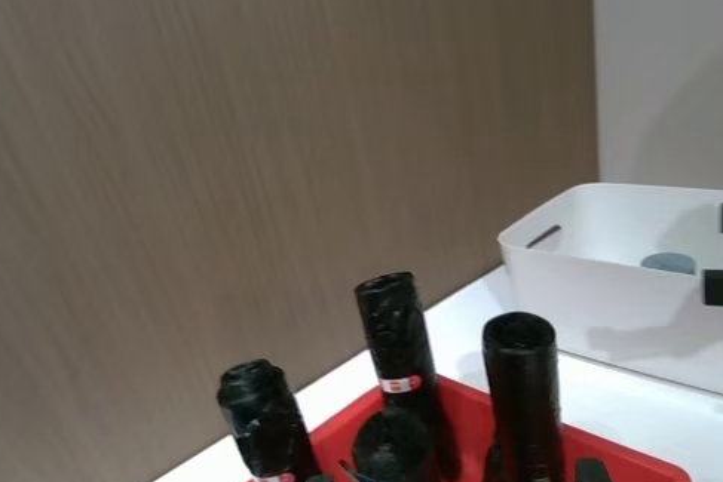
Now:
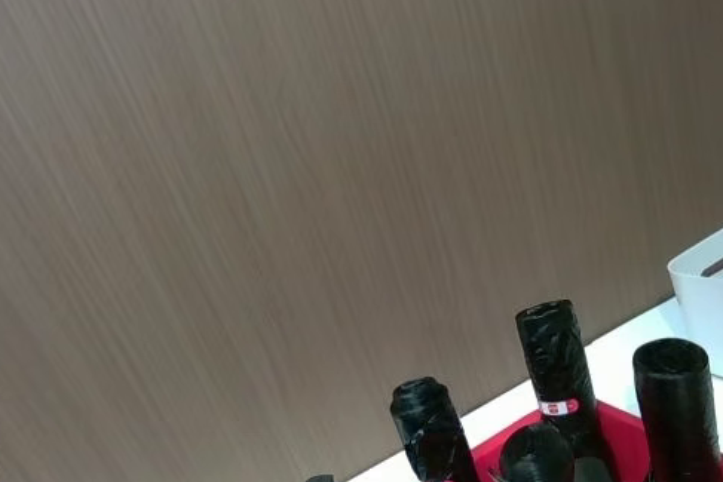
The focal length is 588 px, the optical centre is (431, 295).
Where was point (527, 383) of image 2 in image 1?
[362, 357]
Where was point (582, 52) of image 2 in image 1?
[418, 12]
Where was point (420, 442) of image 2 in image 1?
[255, 434]
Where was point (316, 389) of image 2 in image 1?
[118, 374]
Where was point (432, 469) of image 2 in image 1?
[268, 462]
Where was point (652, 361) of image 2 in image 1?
[502, 336]
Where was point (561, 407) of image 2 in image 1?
[404, 384]
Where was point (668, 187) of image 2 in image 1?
[495, 160]
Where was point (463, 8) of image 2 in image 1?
out of view
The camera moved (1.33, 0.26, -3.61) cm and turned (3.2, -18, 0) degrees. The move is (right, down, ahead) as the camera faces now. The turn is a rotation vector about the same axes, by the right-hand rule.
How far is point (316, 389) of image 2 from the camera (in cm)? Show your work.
Same point in image 1: (118, 374)
Lens distortion: small
Without the rotation = (118, 374) rotated by (-3.2, 18, 0) degrees = (325, 398)
Shift in x = 325 - 316 = 9 px, too small to triangulate
Estimated depth ≈ 57.2 cm
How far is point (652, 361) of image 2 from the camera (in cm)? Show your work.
Same point in image 1: (502, 336)
Lens distortion: small
Without the rotation = (502, 336) rotated by (-3.2, 18, 0) degrees = (705, 375)
Shift in x = 705 - 652 = 53 px
Pixels from centre = 705 - 431 = 274 px
Depth = (focal length × move right - pixels from centre × move ahead) / shift = (588 × 1.33 - 274 × (-3.61)) / 53 = (782.04 - (-989.14)) / 53 = 1771.18 / 53 = 33.4 cm
